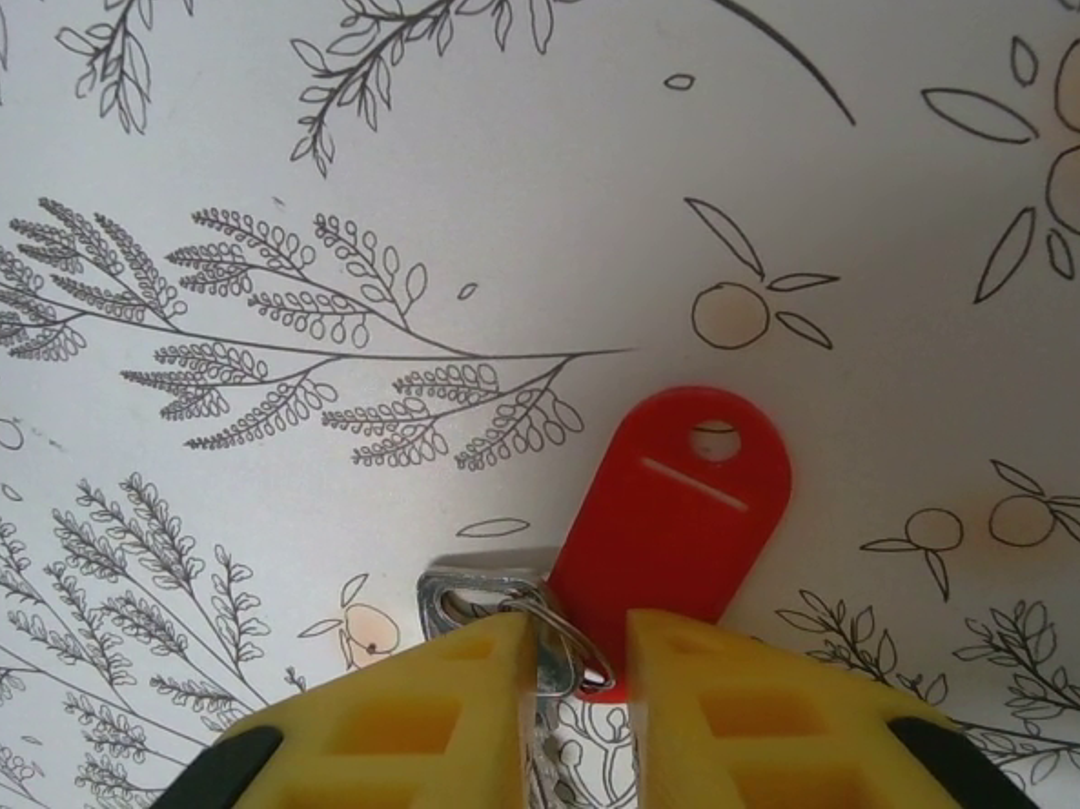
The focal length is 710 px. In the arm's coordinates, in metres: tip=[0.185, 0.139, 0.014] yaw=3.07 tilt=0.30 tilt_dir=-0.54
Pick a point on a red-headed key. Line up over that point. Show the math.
Red-headed key: pixel (672, 525)
Where the gripper would land: (583, 636)
Error right in the image: about 0.012 m
Error up in the image: about 0.017 m
Image right, in the arm's axes = (cos(yaw), sin(yaw)) = (cos(3.07), sin(3.07)) = (-0.997, 0.072)
Image up, in the arm's axes = (-sin(yaw), cos(yaw)) = (-0.072, -0.997)
Move = error right * image right + error up * image up = 0.012 * (-0.997, 0.072) + 0.017 * (-0.072, -0.997) = (-0.013, -0.016) m
Goal = tip + move = (0.185, 0.139) + (-0.013, -0.016) = (0.172, 0.123) m
Distance to move = sqrt((-0.013)^2 + (-0.016)^2) = 0.021 m
Already lined up (within 0.02 m)? 0.021 >= 0.02, so no
